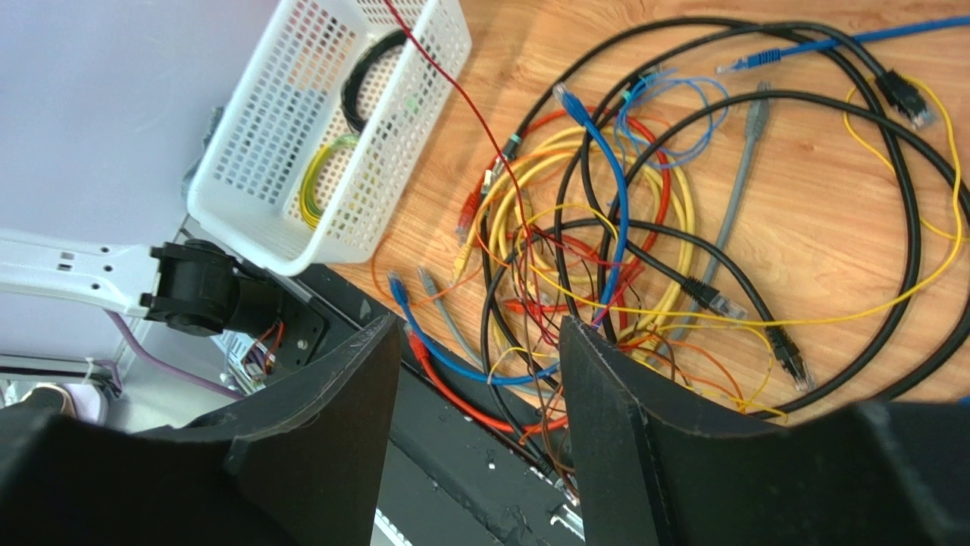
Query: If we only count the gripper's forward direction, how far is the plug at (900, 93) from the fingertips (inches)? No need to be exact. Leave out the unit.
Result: 8
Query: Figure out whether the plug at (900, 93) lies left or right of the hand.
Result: right
